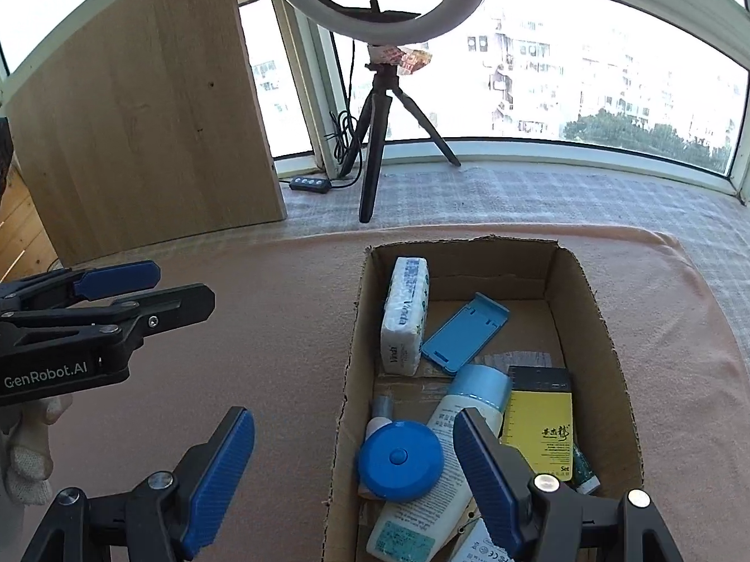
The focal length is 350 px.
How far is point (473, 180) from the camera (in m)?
0.434
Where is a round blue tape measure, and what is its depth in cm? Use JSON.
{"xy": [400, 456], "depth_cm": 18.4}
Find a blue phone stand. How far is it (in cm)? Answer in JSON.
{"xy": [465, 339], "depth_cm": 26.4}
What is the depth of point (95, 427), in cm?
28.6
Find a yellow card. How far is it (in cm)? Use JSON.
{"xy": [541, 428], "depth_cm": 19.6}
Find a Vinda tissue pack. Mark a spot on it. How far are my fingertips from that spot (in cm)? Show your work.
Where the fingertips would meet: pixel (354, 417), depth: about 12.9 cm
Vinda tissue pack: pixel (404, 315), depth: about 22.6 cm
Ahead = object depth - fingertip depth = 22.6 - 12.9 = 9.7 cm
Right of the fingertips: about 3.4 cm
Down from the fingertips: about -4.1 cm
Total distance = sqrt(ahead^2 + right^2 + down^2) = sqrt(9.7^2 + 3.4^2 + (-4.1)^2) = 11.1 cm
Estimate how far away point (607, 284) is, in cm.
28.2
